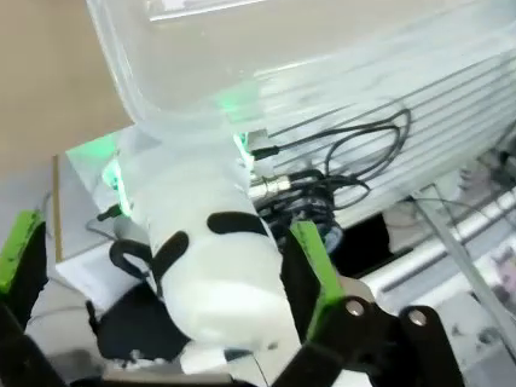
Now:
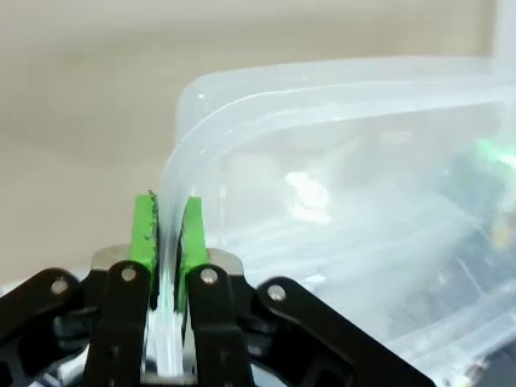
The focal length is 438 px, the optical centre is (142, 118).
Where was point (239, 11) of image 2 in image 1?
out of view
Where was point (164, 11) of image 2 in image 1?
out of view
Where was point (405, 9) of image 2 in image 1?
out of view
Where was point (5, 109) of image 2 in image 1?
out of view
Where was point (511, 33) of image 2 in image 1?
out of view
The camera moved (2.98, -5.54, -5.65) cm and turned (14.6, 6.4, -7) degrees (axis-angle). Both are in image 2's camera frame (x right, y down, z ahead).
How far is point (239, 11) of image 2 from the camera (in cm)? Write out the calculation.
Same point in image 1: out of view, so can't triangulate
Depth by eye ~ 32.3 cm
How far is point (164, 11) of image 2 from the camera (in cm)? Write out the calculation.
Same point in image 1: out of view, so can't triangulate
Depth by eye ~ 31.2 cm
